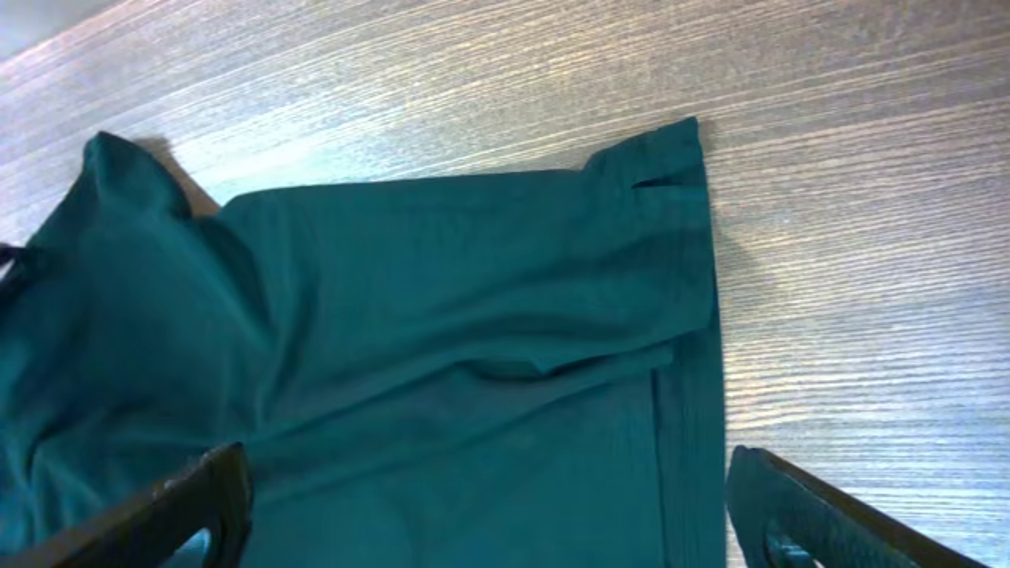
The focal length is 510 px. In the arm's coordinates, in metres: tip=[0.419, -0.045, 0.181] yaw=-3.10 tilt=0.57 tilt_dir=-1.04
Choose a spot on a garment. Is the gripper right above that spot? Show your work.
Garment: at (439, 336)
Spot straight below the gripper: (603, 372)
Offset right in the image ≈ -0.097 m
Offset up in the image ≈ 0.017 m
Image right, in the arm's axes = (cos(yaw), sin(yaw)) = (cos(-3.10), sin(-3.10)) = (-0.999, -0.042)
Image up, in the arm's axes = (-sin(yaw), cos(yaw)) = (0.042, -0.999)
Move = offset right × image right + offset up × image up = -0.097 × (-0.999, -0.042) + 0.017 × (0.042, -0.999) = (0.098, -0.013) m
New position = tip + move = (0.419, -0.045) + (0.098, -0.013) = (0.517, -0.058) m
Length of the move = √(0.098² + (-0.013)²) = 0.099 m
Lined up (within 0.02 m)? 0.099 ≥ 0.02, so no
